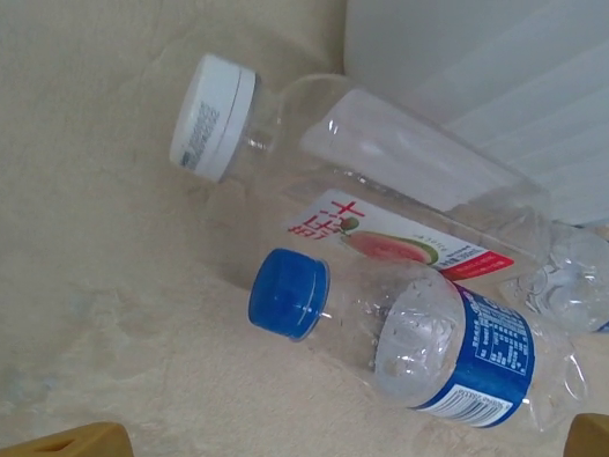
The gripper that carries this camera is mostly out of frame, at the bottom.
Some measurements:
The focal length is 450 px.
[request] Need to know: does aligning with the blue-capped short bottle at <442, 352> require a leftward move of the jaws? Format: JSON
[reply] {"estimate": false}
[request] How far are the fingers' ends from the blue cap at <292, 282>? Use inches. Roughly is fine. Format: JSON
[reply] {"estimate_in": 3}
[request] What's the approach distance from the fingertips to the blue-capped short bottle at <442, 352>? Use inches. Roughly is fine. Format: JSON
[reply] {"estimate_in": 3}
